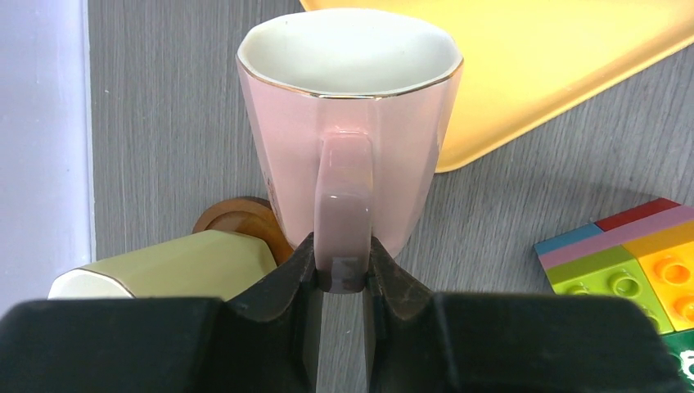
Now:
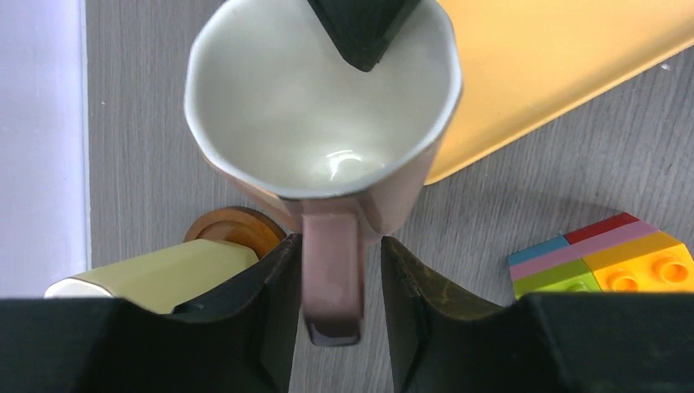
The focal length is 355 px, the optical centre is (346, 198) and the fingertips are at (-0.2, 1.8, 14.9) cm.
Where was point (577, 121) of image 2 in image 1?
[611, 101]
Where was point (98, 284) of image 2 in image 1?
[108, 275]
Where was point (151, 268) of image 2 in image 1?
[163, 259]
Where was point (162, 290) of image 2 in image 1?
[173, 281]
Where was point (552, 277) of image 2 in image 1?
[590, 266]
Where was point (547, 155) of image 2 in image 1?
[578, 138]
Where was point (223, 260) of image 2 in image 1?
[235, 251]
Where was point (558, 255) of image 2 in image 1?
[591, 243]
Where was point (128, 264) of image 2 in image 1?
[137, 256]
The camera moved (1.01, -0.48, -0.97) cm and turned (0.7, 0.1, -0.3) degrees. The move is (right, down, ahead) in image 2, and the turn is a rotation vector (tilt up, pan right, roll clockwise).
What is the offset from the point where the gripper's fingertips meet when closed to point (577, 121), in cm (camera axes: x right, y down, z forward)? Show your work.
Match in image 1: (611, 101)
Lens distortion: small
Without the rotation = (611, 101) rotated by (-0.7, -0.1, 0.3) degrees = (610, 107)
Disparity in x = 610 - 577 = 33 px
Pixels from centre = 610 - 346 = 264 px
Depth = (focal length * move right - pixels from centre * move ahead) / disparity = (355 * 1.01 - 264 * (-0.97)) / 33 = (358.55 - (-256.08)) / 33 = 614.63 / 33 = 18.6 cm
Right of the camera = (x - centre x) * depth / focal length = (577 - 346) * 18.6 / 355 = 12.1 cm
Down from the camera = (y - centre y) * depth / focal length = (121 - 198) * 18.6 / 355 = -4.0 cm
Offset = (right, down, depth) - fingertips = (12.1, -4.0, 18.6) - (-0.2, 1.8, 14.9) = (12.3, -5.8, 3.7) cm
Is that point where the fingertips would close? no
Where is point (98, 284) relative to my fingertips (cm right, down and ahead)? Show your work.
Match in image 1: (108, 275)
Lens distortion: small
Without the rotation = (108, 275) rotated by (-0.7, -0.1, 0.3) degrees = (106, 278)
Disparity in x = 106 - 98 = 8 px, too small to triangulate
Depth by eye ≈ 16.2 cm
Right of the camera ≈ -11.5 cm
Down from the camera ≈ 4.0 cm
Offset = (right, down, depth) - fingertips = (-11.5, 4.0, 16.2) - (-0.2, 1.8, 14.9) = (-11.3, 2.2, 1.3) cm
Is that point where the fingertips would close? no
